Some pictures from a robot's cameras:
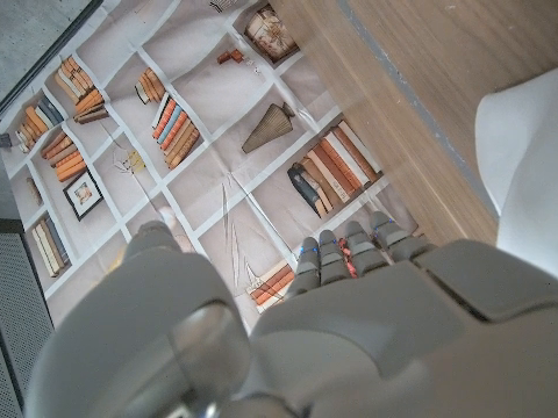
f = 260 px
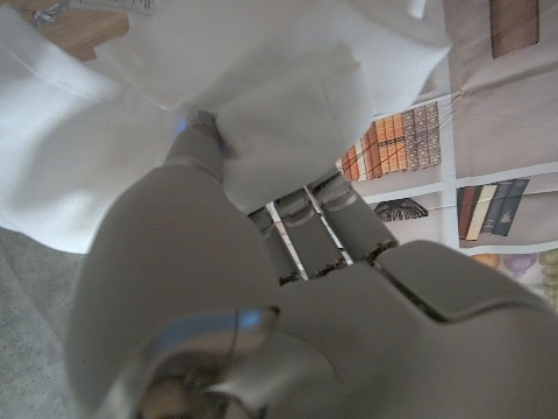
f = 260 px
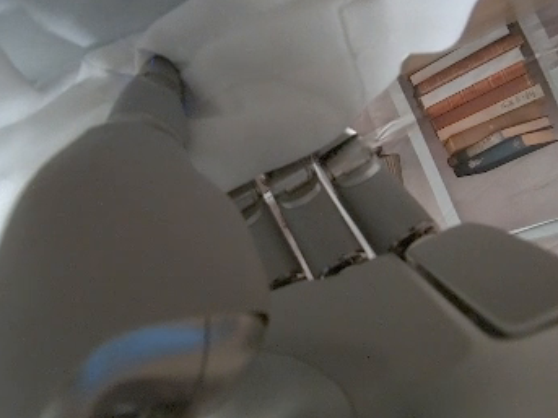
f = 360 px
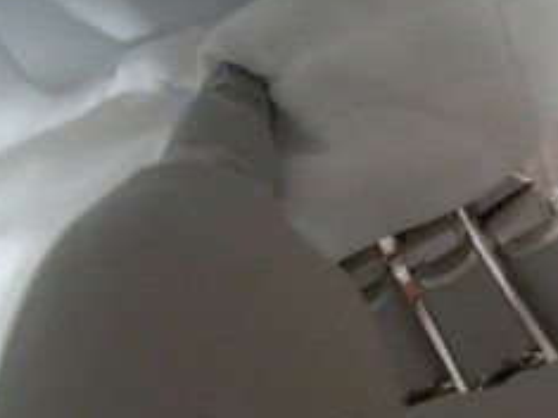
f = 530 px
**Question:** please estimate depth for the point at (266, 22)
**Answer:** 0.113m

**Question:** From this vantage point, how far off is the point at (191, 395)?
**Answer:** 0.044m

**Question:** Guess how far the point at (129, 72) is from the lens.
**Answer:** 0.126m

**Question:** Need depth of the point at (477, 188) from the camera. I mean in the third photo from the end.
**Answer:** 0.519m

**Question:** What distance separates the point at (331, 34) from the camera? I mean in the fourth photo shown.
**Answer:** 0.113m

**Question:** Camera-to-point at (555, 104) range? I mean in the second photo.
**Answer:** 0.444m

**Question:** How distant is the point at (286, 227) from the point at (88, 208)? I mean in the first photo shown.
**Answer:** 0.539m

